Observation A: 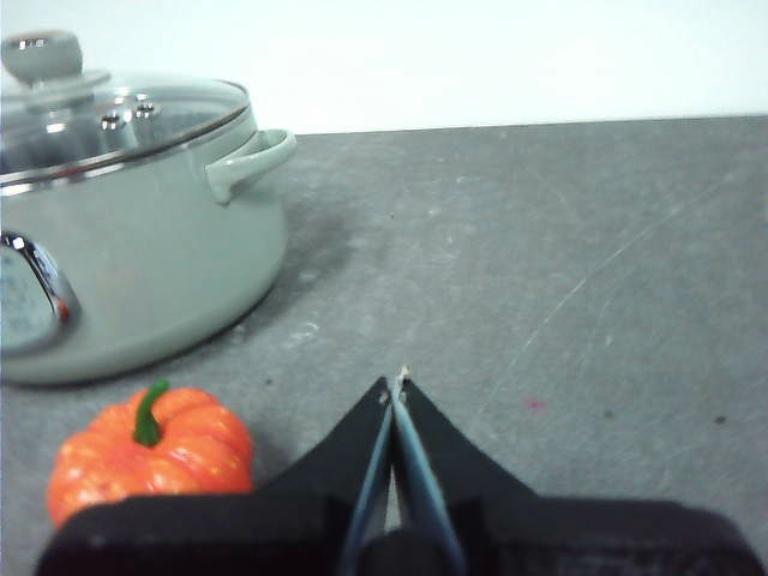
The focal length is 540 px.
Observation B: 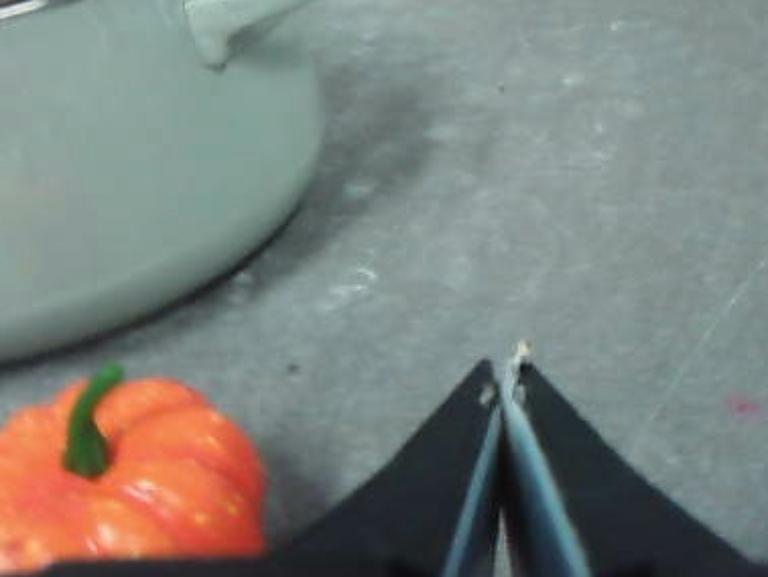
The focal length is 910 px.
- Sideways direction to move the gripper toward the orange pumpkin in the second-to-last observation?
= left
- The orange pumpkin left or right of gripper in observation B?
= left
